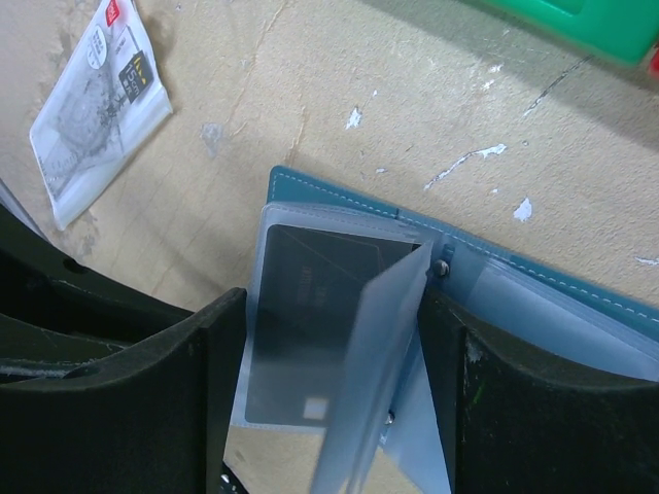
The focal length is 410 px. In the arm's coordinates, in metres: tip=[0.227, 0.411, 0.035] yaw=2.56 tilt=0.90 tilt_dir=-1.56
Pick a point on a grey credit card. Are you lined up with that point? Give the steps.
Grey credit card: at (316, 270)
Where the gripper would land if lowered straight down: (333, 295)
Offset right in the image ≈ 0.004 m
Offset up in the image ≈ 0.014 m
Image right, in the arm's axes = (cos(yaw), sin(yaw)) = (cos(2.56), sin(2.56)) = (-0.836, 0.549)
Image up, in the arm's axes = (-sin(yaw), cos(yaw)) = (-0.549, -0.836)
Move = offset right × image right + offset up × image up = 0.004 × (-0.836, 0.549) + 0.014 × (-0.549, -0.836) = (-0.011, -0.010) m
Target = tip + move = (0.227, 0.411) + (-0.011, -0.010) = (0.216, 0.401) m
Distance to move = √((-0.011)² + (-0.010)²) = 0.015 m
Lined up (within 0.02 m)? 0.015 < 0.02, so yes
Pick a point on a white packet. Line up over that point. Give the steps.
White packet: at (108, 100)
Where the gripper would land if lowered straight down: (333, 295)
Offset right in the image ≈ -0.174 m
Offset up in the image ≈ 0.089 m
Image right, in the arm's axes = (cos(yaw), sin(yaw)) = (cos(2.56), sin(2.56)) = (-0.836, 0.549)
Image up, in the arm's axes = (-sin(yaw), cos(yaw)) = (-0.549, -0.836)
Move = offset right × image right + offset up × image up = -0.174 × (-0.836, 0.549) + 0.089 × (-0.549, -0.836) = (0.097, -0.170) m
Target = tip + move = (0.227, 0.411) + (0.097, -0.170) = (0.324, 0.241) m
Distance to move = √(0.097² + (-0.170)²) = 0.196 m
Lined up to begin with (within 0.02 m)? 0.196 ≥ 0.02, so no
